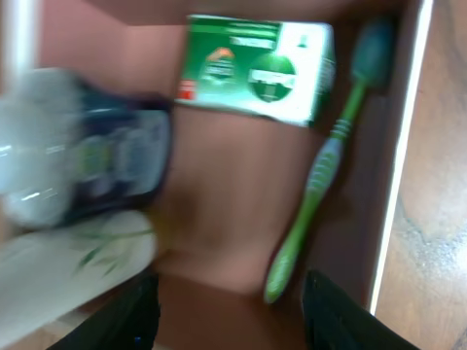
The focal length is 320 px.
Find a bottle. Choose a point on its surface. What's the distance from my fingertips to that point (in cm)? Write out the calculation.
Where the fingertips would meet: at (219, 287), depth ≈ 9.5 cm
Bottle: at (55, 146), depth ≈ 14.0 cm
Ahead = object depth − fingertip depth = 14.0 − 9.5 = 4.5 cm
Right of the fingertips ≈ -7.3 cm
Down from the fingertips ≈ -4.7 cm
Distance = √(ahead² + right² + down²) = √(4.5² + (-7.3)² + (-4.7)²) = 9.8 cm
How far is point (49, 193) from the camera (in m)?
0.146
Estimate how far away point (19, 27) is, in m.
0.162
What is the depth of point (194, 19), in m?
0.194
